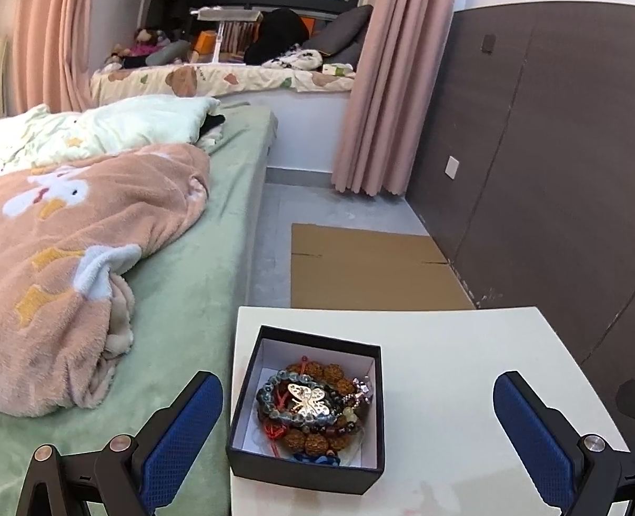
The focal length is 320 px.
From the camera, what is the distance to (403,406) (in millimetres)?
280

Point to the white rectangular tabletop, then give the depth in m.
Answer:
(459,376), 0.315 m

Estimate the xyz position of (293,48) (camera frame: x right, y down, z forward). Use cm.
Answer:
(-19.3, -133.7, 175.5)

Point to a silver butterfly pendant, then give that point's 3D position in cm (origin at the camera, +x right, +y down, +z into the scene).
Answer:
[308,400], at (-1.0, 11.7, 24.9)

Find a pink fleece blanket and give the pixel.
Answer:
(54, 271)

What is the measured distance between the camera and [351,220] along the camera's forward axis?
5.108ft

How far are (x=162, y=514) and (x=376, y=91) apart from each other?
165.6cm

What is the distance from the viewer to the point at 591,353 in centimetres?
56.8

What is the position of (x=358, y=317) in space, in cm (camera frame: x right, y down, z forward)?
(4.8, 7.1, 37.6)

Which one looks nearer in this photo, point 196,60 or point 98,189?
point 98,189

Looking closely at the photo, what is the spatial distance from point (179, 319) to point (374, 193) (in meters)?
1.534

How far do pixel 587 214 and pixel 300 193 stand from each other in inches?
55.10

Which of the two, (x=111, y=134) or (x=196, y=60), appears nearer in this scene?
(x=111, y=134)

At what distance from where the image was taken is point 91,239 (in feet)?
1.039

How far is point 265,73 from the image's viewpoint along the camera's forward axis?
146.8cm

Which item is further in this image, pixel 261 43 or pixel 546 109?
pixel 261 43

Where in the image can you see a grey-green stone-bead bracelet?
[270,390]

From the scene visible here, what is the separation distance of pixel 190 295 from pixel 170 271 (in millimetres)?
61

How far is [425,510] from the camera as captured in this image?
0.192m

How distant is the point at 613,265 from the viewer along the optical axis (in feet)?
1.751

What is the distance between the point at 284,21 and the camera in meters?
1.617
